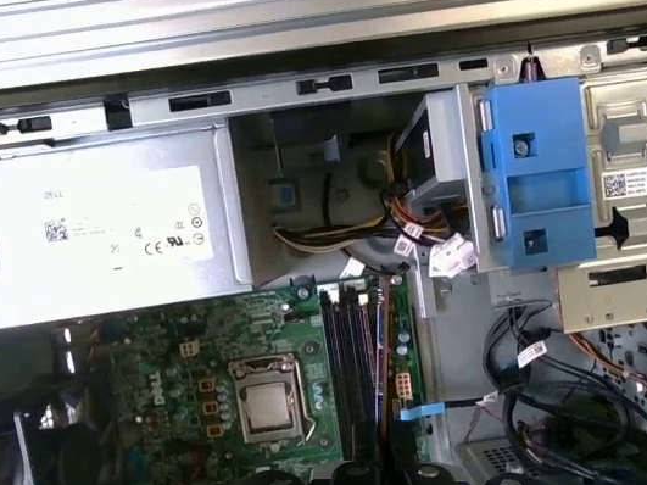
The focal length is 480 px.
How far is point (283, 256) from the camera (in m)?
0.38
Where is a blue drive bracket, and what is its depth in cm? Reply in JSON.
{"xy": [534, 145], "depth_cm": 21.5}
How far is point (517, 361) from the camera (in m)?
0.39
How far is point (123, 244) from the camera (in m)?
0.22
